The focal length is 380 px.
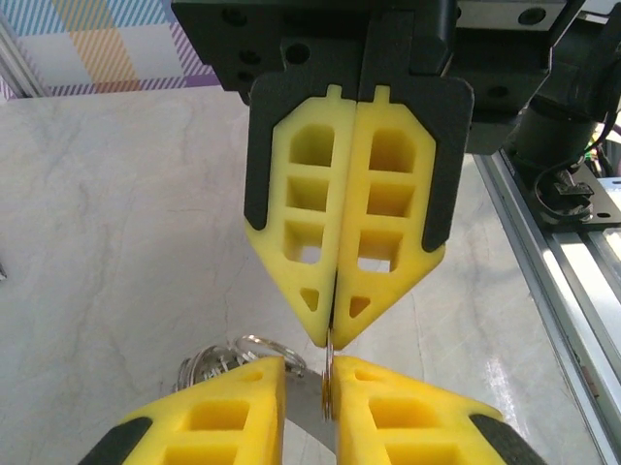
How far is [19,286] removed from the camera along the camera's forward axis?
1.148ft

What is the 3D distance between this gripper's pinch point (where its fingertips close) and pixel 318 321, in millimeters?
14

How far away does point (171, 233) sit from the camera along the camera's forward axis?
0.38 m

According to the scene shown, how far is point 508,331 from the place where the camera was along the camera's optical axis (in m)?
0.28

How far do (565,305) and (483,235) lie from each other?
0.09 metres

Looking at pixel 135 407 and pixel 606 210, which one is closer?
pixel 135 407

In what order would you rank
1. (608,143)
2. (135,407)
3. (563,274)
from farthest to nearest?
(608,143) > (563,274) > (135,407)

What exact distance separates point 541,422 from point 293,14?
0.880 ft

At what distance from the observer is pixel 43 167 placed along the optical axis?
487 mm

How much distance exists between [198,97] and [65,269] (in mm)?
336

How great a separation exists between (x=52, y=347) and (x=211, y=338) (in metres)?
0.13

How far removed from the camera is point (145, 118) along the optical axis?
550mm

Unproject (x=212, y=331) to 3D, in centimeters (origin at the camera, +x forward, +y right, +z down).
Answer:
(29.9, -7.2, 7.7)

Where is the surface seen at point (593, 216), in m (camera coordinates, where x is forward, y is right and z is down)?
(0.335, 0.256, -0.015)

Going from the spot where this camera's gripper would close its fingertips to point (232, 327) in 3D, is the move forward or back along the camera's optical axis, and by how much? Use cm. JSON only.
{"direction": "forward", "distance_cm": 20.8}

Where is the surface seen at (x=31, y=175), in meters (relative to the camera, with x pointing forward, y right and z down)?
(0.475, -0.345, -0.073)

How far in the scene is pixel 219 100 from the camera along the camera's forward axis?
56.8 centimetres

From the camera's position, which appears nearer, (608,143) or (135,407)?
(135,407)

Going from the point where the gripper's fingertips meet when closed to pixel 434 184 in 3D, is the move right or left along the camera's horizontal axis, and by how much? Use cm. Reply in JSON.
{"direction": "right", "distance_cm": 2.9}

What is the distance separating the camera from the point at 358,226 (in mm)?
91

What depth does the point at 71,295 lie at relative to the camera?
336 mm

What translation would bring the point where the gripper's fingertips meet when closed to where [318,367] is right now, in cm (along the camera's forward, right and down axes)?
(17.8, 0.9, 6.0)

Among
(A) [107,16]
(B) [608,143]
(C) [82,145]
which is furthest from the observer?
(A) [107,16]

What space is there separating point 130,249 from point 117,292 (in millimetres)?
51

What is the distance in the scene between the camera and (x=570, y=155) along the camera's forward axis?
0.36 meters

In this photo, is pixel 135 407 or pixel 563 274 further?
pixel 563 274

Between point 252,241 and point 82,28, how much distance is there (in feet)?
2.39
